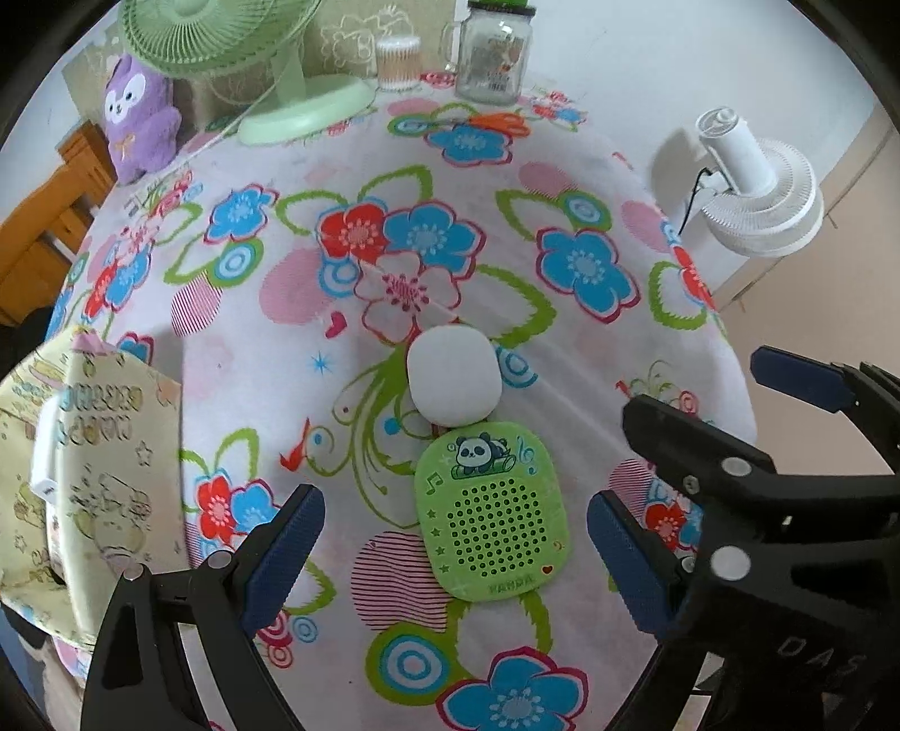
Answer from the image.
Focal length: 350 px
Smaller in real life: the white rounded case at [454, 375] or the green panda speaker? white rounded case
To move the green panda speaker at [493, 515] onto the spot where the white rounded case at [454, 375] is, which way and how far in camera left/right, up/down and forward/back? (Unit: inches) Positive means right and down and forward. -0.7, -2.7, 0.5
